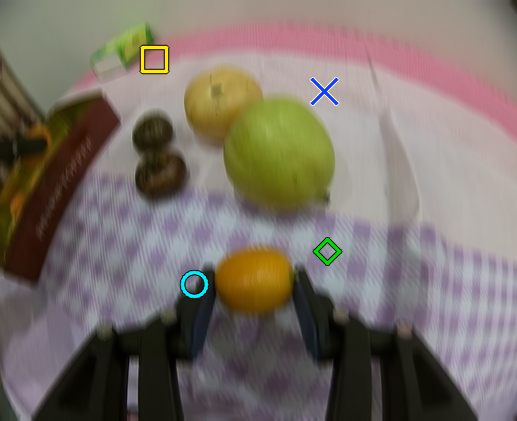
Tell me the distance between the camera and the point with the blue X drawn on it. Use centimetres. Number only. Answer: 20.5
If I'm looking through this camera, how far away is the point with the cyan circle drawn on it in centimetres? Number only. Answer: 13.0
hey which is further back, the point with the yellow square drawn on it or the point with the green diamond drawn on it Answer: point with the yellow square drawn on it
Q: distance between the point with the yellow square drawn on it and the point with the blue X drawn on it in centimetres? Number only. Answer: 33.7
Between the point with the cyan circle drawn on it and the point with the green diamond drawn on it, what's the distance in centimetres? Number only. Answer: 8.6
